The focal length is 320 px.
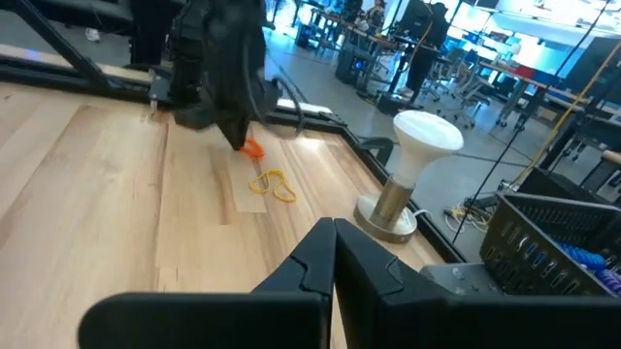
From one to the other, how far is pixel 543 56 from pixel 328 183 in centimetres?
528.2

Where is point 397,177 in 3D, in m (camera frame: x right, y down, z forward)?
(0.128, 0.001, 0.447)

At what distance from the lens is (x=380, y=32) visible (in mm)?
4467

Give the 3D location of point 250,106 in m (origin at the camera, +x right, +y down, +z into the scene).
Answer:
(-0.077, -0.096, 0.424)

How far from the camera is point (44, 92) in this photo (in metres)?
0.515

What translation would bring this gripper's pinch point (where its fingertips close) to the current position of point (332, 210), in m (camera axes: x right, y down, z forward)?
(0.028, 0.033, 0.375)

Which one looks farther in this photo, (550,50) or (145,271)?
(550,50)

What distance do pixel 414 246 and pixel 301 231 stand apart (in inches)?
7.09

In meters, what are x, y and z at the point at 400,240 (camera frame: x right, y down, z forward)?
(0.137, 0.094, 0.463)

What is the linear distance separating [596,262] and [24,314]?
41.6 centimetres

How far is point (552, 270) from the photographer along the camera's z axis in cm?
18.6

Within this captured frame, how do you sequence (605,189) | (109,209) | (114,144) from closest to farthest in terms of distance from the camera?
(109,209), (114,144), (605,189)

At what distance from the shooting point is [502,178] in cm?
331.0

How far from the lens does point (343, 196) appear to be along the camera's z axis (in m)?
0.531

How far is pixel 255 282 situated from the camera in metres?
0.327

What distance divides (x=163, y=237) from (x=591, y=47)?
3.549 meters

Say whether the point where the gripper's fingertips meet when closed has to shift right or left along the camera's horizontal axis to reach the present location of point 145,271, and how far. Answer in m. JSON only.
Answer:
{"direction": "left", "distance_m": 0.165}

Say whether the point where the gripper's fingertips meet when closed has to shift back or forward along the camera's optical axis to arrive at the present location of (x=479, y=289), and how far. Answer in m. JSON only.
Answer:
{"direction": "forward", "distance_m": 0.101}

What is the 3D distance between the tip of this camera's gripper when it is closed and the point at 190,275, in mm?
250

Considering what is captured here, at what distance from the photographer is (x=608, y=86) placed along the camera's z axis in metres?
2.170

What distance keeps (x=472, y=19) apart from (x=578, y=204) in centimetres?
533.6

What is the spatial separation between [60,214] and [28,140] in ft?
0.526

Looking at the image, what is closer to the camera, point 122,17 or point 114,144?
point 114,144

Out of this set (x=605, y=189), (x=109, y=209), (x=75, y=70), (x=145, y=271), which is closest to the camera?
(x=145, y=271)

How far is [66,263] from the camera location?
0.281 metres

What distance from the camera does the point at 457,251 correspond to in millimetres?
461

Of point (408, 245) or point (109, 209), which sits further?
point (408, 245)
